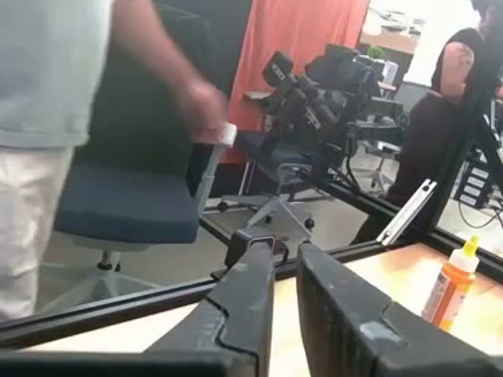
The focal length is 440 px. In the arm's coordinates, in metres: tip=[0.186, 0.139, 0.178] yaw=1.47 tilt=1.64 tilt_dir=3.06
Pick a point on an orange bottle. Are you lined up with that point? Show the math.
Orange bottle: at (455, 280)
Going straight down, the gripper lands: below the image
Offset right in the image ≈ 0.240 m
Offset up in the image ≈ 0.300 m
Image right, in the arm's axes = (cos(yaw), sin(yaw)) = (cos(1.47), sin(1.47)) = (0.101, 0.995)
Image up, in the arm's axes = (-sin(yaw), cos(yaw)) = (-0.995, 0.101)
Move = offset right × image right + offset up × image up = 0.240 × (0.101, 0.995) + 0.300 × (-0.995, 0.101) = (-0.274, 0.269) m
Target = tip + move = (0.186, 0.139) + (-0.274, 0.269) = (-0.088, 0.408) m
Distance to move = √((-0.274)² + 0.269²) = 0.384 m
Lined up (within 0.02 m)? 0.384 ≥ 0.02, so no
